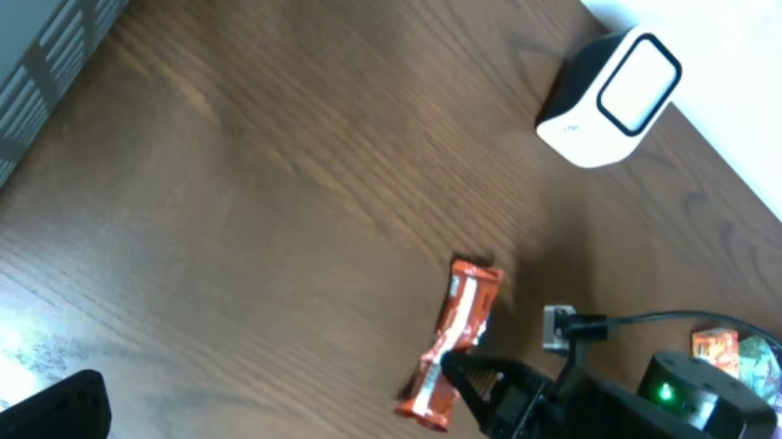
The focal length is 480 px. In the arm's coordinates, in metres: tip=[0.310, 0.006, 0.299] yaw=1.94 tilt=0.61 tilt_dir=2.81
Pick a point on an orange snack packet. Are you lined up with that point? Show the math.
Orange snack packet: pixel (474, 281)
Where the gripper would land, going straight down: (170, 268)
Gap right in the image ≈ 0.285 m
Gap up in the image ≈ -0.018 m
Image right, in the arm's axes = (cos(yaw), sin(yaw)) = (cos(1.94), sin(1.94)) = (-0.361, 0.933)
Image up, in the arm's axes = (-sin(yaw), cos(yaw)) = (-0.933, -0.361)
Move = gap right × image right + gap up × image up = 0.285 × (-0.361, 0.933) + (-0.018) × (-0.933, -0.361) = (-0.086, 0.272) m
New position = tip + move = (0.310, 0.006) + (-0.086, 0.272) = (0.224, 0.278) m
Length of the move = √((-0.086)² + 0.272²) = 0.285 m
Lined up (within 0.02 m)? 0.285 ≥ 0.02, so no
